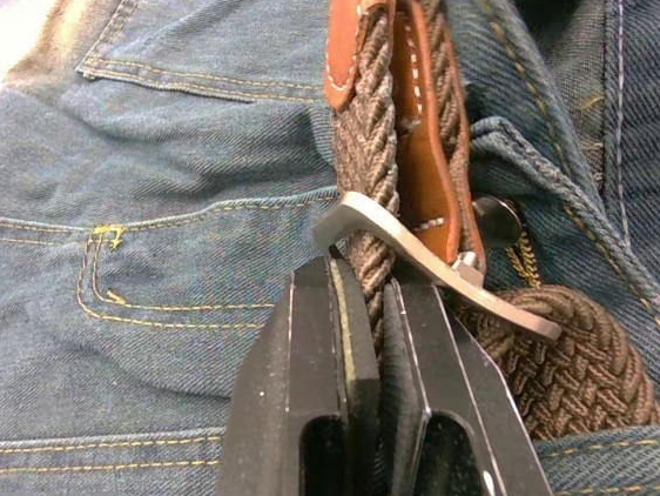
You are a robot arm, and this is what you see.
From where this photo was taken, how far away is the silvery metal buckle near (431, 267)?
around 2.9 inches
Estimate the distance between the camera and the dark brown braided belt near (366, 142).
around 3.3 inches
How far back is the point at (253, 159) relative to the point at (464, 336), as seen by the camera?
around 3.6 inches
